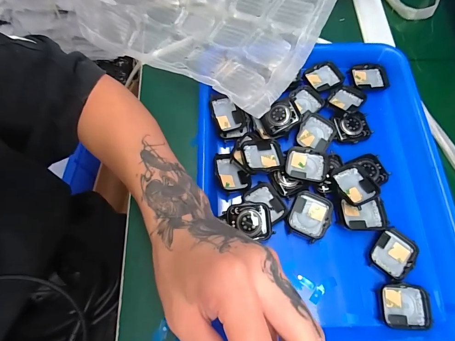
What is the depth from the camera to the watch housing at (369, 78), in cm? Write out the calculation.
Edges: (351, 77), (386, 77)
Real size across the line of sight ≈ 4.5 cm
Size in pixels = 386 − 351 = 35 px
Focal length ≈ 290 px
Distance from the camera = focal length × real size ÷ size in pixels = 290 × 4.5 ÷ 35 = 37.3 cm
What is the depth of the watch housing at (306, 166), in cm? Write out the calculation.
Edges: (285, 160), (328, 168)
Real size across the line of sight ≈ 4.6 cm
Size in pixels = √((328 − 285)² + (168 − 160)²) = 44 px
Distance from the camera = focal length × real size ÷ size in pixels = 290 × 4.6 ÷ 44 = 30.3 cm
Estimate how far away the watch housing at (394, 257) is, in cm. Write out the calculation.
Edges: (375, 240), (413, 267)
Real size across the line of sight ≈ 4.5 cm
Size in pixels = √((413 − 375)² + (267 − 240)²) = 47 px
Distance from the camera = focal length × real size ÷ size in pixels = 290 × 4.5 ÷ 47 = 27.8 cm
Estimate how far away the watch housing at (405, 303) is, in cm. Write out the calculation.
Edges: (381, 306), (430, 306)
Real size across the line of sight ≈ 4.5 cm
Size in pixels = 430 − 381 = 49 px
Distance from the camera = focal length × real size ÷ size in pixels = 290 × 4.5 ÷ 49 = 26.6 cm
